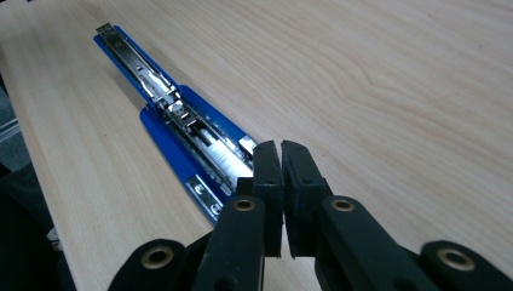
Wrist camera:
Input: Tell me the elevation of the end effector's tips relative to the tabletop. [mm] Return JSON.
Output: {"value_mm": 67}
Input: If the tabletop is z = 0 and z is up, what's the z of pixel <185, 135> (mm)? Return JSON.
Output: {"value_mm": 28}
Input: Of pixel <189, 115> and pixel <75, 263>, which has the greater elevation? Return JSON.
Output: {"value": "pixel <189, 115>"}
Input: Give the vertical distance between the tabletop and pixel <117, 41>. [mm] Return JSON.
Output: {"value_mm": 37}
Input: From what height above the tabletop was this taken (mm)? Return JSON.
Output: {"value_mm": 166}
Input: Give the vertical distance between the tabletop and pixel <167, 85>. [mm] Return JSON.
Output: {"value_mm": 32}
